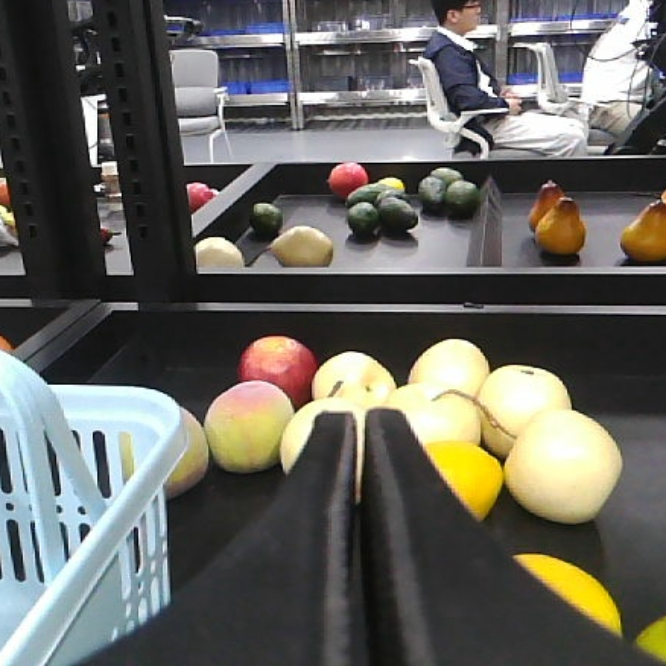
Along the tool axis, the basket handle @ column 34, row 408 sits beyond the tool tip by 15 centimeters.
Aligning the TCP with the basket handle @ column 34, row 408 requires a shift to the left.
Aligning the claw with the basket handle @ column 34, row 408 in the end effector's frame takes 12 centimeters to the left and 8 centimeters down.
